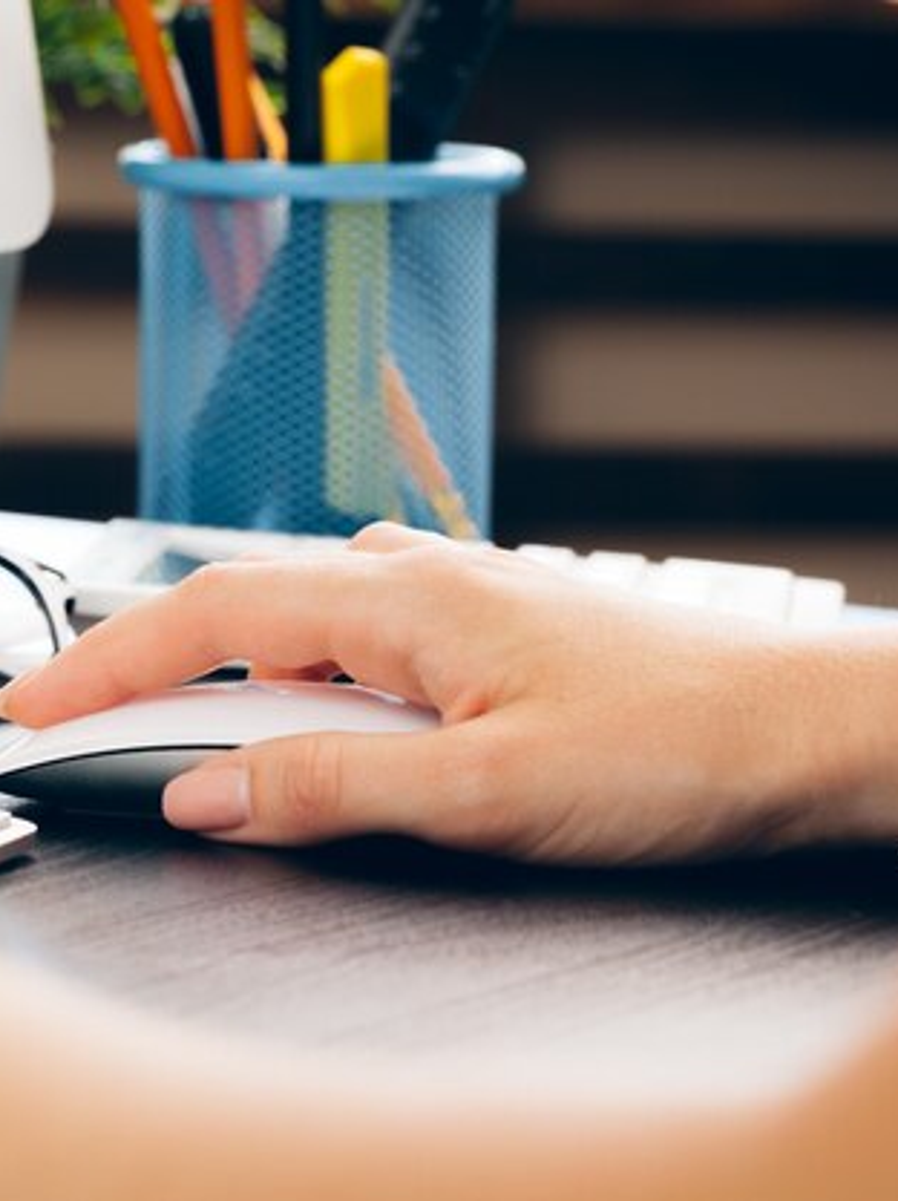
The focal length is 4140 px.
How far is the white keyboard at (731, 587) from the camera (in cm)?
95.4
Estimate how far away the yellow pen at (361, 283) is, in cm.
100.3
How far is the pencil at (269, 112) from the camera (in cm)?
103.3
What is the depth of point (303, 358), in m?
1.008
